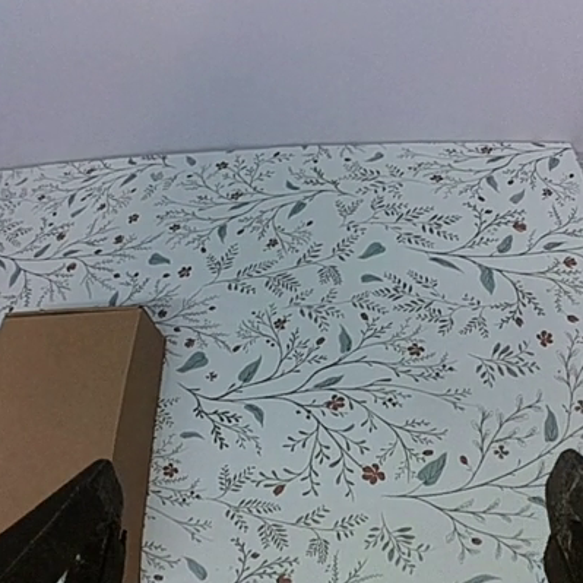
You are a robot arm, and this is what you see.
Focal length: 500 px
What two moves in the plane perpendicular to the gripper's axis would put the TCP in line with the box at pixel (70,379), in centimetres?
23.6 left; 20.3 down
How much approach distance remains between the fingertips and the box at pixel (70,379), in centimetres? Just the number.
24.9
